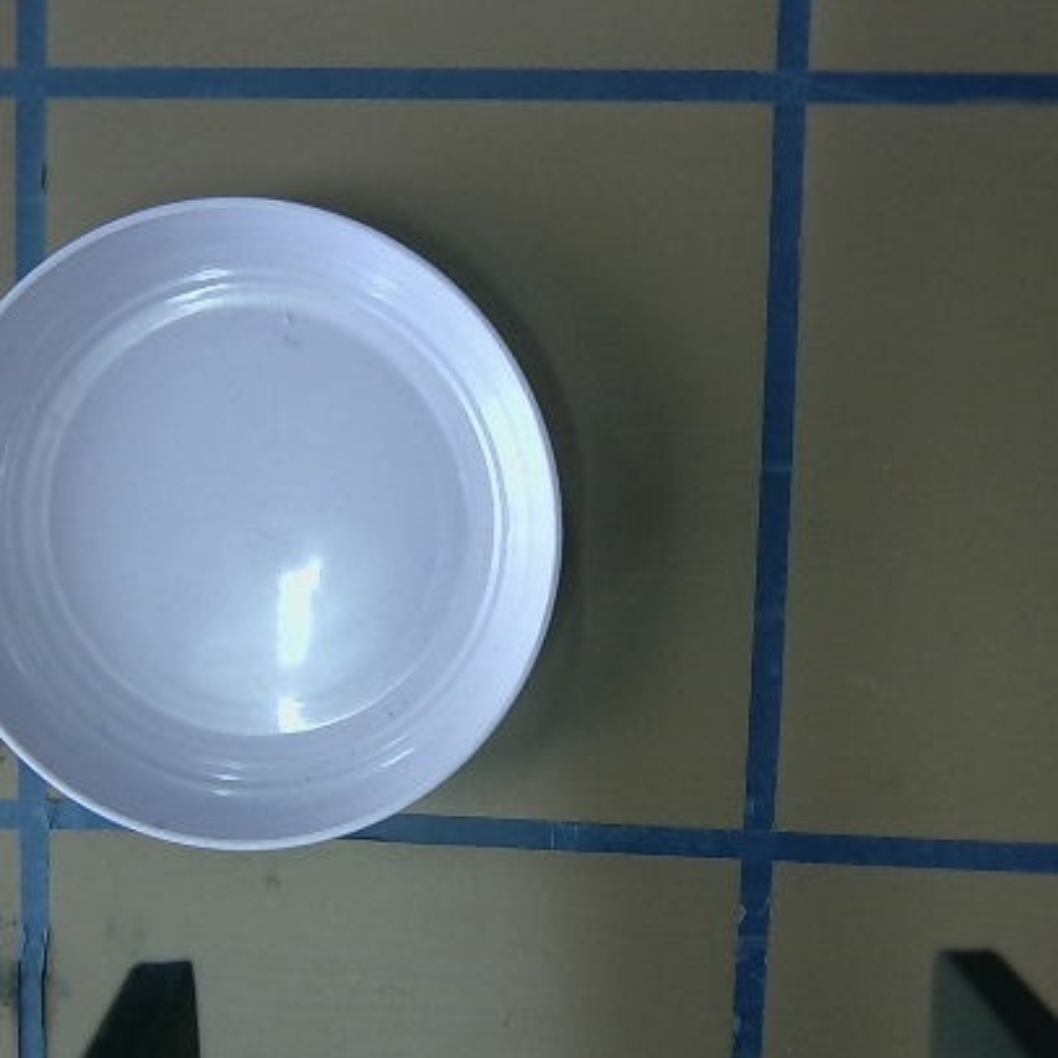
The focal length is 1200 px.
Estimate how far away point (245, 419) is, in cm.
38.9
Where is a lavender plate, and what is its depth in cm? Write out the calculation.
Location: (240, 523)
Edges: (240, 198), (240, 848)
Size in the image = 848 − 198 = 650 px
Real size ≈ 20.1 cm
Depth = focal length × real size ÷ size in the image = 1200 × 20.1 ÷ 650 = 37.1 cm
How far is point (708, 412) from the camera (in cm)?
38.2
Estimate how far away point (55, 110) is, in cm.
39.0
